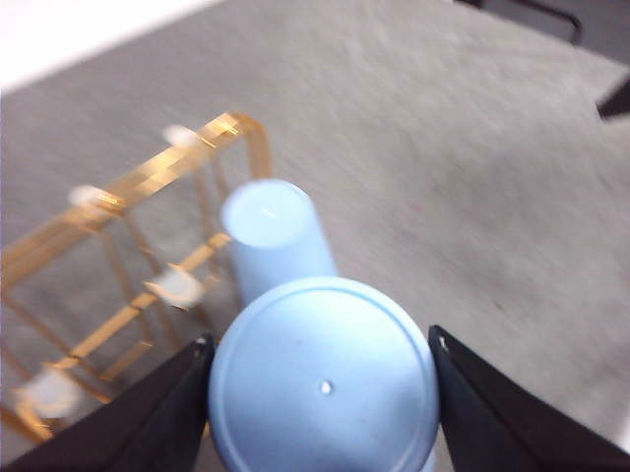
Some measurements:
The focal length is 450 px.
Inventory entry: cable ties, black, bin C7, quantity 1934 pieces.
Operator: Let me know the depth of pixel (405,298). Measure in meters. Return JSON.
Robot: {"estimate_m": 0.42}
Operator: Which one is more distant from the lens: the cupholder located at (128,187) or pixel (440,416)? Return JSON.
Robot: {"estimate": "cupholder located at (128,187)"}
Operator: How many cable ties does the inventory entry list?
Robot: The entry lists 1934 pieces.
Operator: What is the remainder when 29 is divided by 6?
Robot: The remainder is 5.
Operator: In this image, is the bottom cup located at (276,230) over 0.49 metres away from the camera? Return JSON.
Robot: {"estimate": false}
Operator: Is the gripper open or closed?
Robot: Partly open, around an object
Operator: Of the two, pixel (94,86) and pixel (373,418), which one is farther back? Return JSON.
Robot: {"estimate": "pixel (94,86)"}
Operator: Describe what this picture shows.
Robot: A round light blue object sits between dark gripper fingers, with a light blue cylinder and a gold rack behind it on a grey surface.
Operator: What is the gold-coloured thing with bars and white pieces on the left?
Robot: A gold-coloured rack
